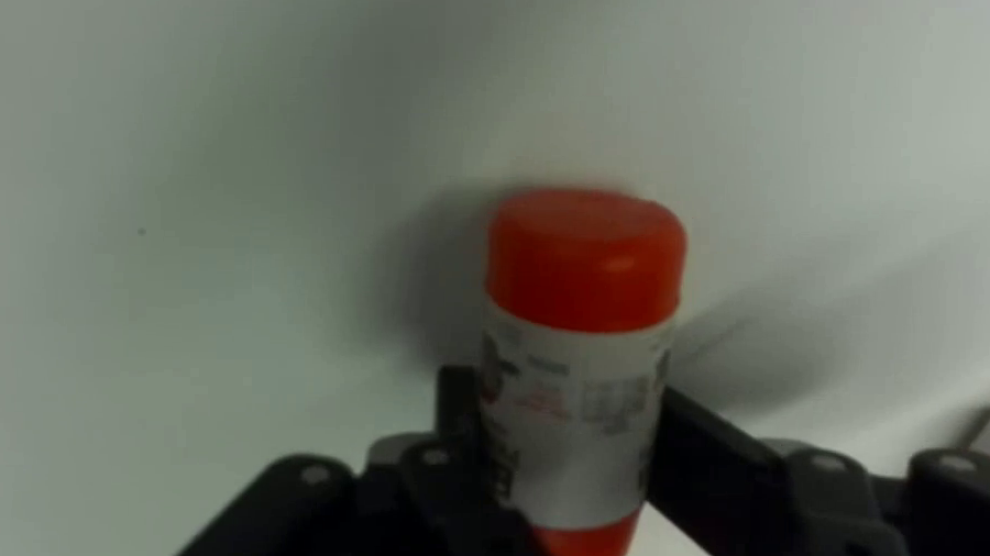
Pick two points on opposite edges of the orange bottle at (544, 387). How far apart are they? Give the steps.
True size ≈ 3.2 cm
Edges: (478, 379), (659, 402)
Apparent size = √((659 - 478)² + (402 - 379)²) = 182 px
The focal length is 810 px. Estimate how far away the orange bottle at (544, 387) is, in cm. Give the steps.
Depth = focal length · true size / apparent size = 810 · 3.2 / 182 = 14.2 cm
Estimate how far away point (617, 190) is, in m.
0.150
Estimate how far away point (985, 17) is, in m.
0.130
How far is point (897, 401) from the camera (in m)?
0.161
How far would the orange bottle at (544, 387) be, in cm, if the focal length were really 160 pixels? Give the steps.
Depth = focal length · true size / apparent size = 160 · 3.2 / 182 = 2.8 cm
